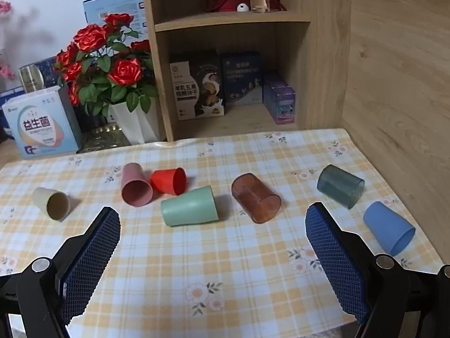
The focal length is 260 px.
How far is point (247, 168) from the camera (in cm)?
65.6
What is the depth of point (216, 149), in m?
0.74
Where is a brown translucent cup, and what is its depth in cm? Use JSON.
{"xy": [253, 196], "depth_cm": 48.9}
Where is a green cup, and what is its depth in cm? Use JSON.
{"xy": [192, 207], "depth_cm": 48.5}
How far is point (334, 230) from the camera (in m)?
0.09
